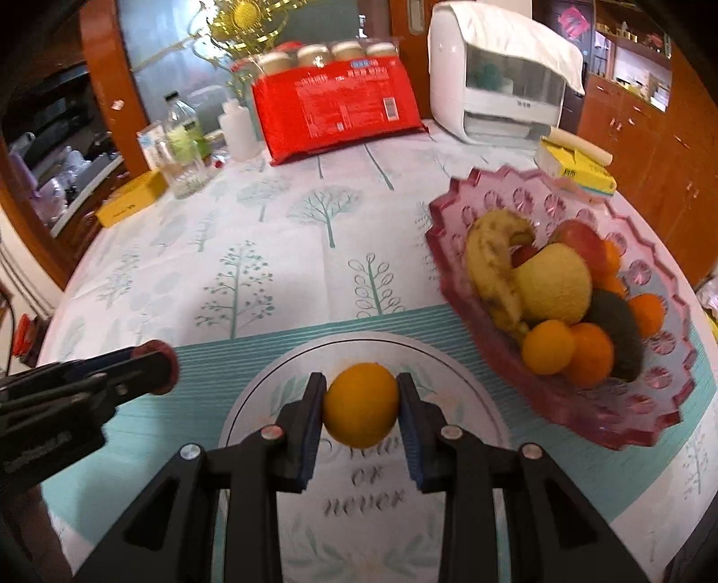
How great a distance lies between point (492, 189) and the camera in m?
0.224

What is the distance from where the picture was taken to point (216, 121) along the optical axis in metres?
0.419

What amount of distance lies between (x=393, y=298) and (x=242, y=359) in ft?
0.440

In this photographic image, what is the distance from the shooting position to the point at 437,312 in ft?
0.707

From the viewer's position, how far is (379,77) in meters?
0.343

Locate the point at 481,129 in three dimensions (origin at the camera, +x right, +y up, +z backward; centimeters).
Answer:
(22.3, 33.0, -39.0)

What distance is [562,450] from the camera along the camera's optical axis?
0.453 feet

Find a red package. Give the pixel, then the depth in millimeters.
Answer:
(334, 110), 354 millimeters

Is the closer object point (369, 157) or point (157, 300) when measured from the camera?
point (157, 300)

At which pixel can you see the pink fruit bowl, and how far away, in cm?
(496, 197), 22.6 cm

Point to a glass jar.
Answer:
[181,166]

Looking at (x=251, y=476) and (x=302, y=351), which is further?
(x=302, y=351)

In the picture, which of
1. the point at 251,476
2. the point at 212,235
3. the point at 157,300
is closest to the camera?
the point at 251,476

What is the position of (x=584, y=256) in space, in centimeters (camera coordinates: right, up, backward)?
(18.1, 4.2, -16.3)

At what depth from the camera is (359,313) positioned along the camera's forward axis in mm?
221

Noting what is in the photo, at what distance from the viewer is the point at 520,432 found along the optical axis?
0.154m

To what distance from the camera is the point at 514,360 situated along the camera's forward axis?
0.126 meters

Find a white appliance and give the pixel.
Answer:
(502, 74)

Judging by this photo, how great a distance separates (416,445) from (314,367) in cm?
13.0

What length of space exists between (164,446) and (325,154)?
1.503 ft

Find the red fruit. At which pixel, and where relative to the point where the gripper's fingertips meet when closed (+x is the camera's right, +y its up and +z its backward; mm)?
(174, 369), offset (-104, 2, 5)

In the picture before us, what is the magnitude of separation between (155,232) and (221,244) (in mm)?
175
